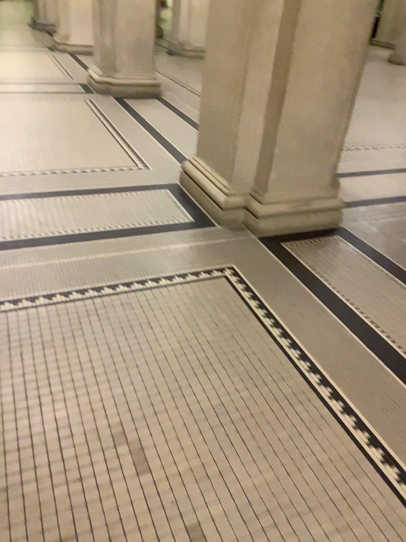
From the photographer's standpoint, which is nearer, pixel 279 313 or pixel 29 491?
pixel 29 491

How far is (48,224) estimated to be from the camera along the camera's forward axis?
2.95 m

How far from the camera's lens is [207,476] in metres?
1.52

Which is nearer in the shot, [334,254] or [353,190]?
[334,254]

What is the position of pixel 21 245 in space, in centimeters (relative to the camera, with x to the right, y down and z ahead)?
(-108, -12, 267)

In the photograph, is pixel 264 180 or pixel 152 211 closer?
pixel 264 180

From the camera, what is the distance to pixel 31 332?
6.72ft

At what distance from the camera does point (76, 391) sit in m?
1.78

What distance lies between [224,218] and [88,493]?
2.10m

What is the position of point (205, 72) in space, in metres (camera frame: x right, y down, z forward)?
(0.02, -1.38, 3.23)

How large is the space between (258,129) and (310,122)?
0.34m

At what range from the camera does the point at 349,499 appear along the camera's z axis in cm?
150

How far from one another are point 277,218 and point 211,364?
4.61ft

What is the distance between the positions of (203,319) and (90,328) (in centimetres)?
54

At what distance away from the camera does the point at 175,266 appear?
2623mm

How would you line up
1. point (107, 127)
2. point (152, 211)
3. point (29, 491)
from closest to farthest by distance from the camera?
point (29, 491), point (152, 211), point (107, 127)

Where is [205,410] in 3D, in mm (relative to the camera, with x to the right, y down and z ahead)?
(11, 568, 1757)

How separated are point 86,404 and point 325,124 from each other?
7.41ft

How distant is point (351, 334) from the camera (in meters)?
2.24

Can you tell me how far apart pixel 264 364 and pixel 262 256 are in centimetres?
98

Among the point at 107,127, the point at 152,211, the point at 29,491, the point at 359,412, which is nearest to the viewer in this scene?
the point at 29,491

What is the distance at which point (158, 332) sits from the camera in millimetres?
2131

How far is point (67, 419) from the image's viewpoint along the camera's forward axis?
1665mm
